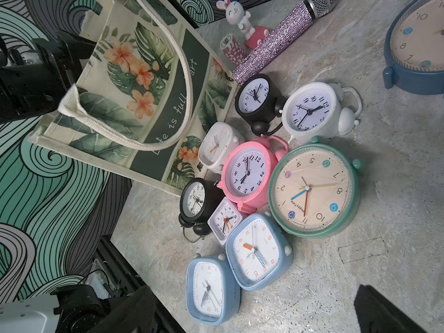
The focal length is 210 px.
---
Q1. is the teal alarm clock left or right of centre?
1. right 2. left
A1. 1. right

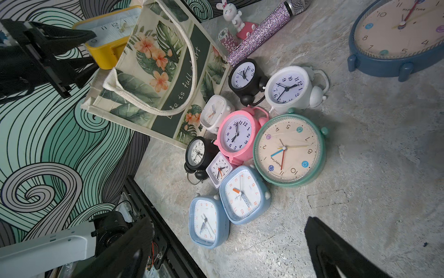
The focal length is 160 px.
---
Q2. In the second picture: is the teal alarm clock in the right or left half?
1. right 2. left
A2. 1. right

